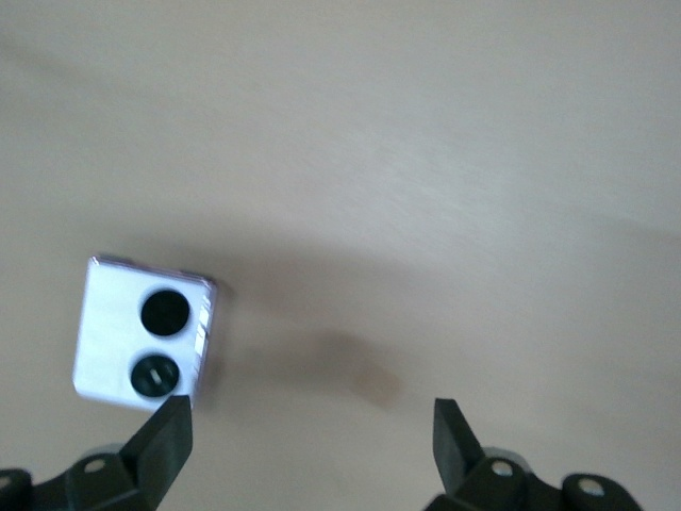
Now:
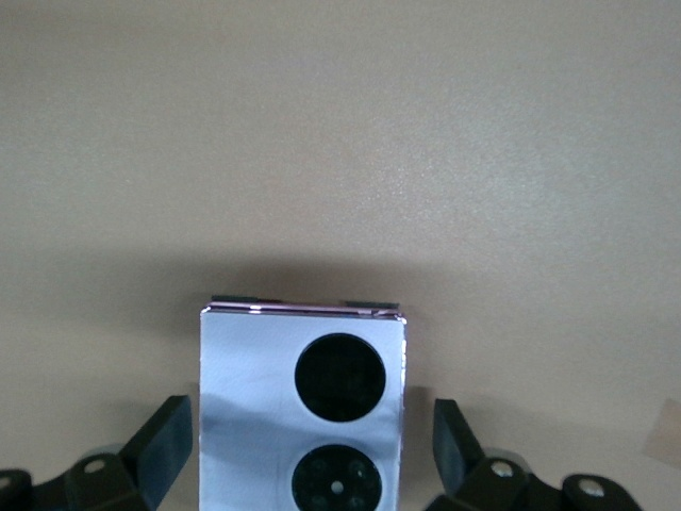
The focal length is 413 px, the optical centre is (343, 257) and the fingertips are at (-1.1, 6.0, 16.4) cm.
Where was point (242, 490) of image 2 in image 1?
[100, 372]
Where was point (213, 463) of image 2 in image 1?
[85, 354]
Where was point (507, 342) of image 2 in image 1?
[278, 316]
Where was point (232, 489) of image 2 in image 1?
[94, 370]
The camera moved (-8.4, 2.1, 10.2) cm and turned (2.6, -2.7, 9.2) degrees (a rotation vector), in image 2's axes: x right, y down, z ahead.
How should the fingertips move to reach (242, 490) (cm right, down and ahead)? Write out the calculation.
In image 1: (100, 372)
Lens distortion: small
Without the rotation = (100, 372) rotated by (-2.6, 2.7, -9.2) degrees = (144, 425)
Disparity in x = 144 − 242 = -98 px
Pixels from centre = 144 − 343 = -199 px
Depth = (focal length × move right − pixels from centre × move ahead) / disparity = (413 × (-8.4) − (-199) × 10.2) / (-98) = (-3469.2 − (-2029.8)) / (-98) = -1439.4 / (-98) = 14.7 cm
Right of the camera = (x − centre x) × depth / focal length = (242 − 343) × 14.7 / 413 = -3.6 cm
Down from the camera = (y − centre y) × depth / focal length = (490 − 257) × 14.7 / 413 = 8.3 cm
From the fingertips = (right, down, depth) − fingertips = (-3.6, 8.3, 14.7) − (-1.1, 6.0, 16.4) = (-2.5, 2.3, -1.7) cm
Between the fingers? no
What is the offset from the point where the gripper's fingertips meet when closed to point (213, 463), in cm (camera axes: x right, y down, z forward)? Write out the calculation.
In image 1: (85, 354)
Lens distortion: small
Without the rotation = (85, 354) rotated by (-2.6, 2.7, -9.2) degrees = (128, 409)
Disparity in x = 128 − 213 = -85 px
Pixels from centre = 128 − 343 = -215 px
Depth = (focal length × move right − pixels from centre × move ahead) / disparity = (413 × (-8.4) − (-215) × 10.2) / (-85) = (-3469.2 − (-2193)) / (-85) = -1276.2 / (-85) = 15.0 cm
Right of the camera = (x − centre x) × depth / focal length = (213 − 343) × 15.0 / 413 = -4.7 cm
Down from the camera = (y − centre y) × depth / focal length = (463 − 257) × 15.0 / 413 = 7.5 cm
From the fingertips = (right, down, depth) − fingertips = (-4.7, 7.5, 15.0) − (-1.1, 6.0, 16.4) = (-3.6, 1.5, -1.4) cm
Between the fingers? maybe
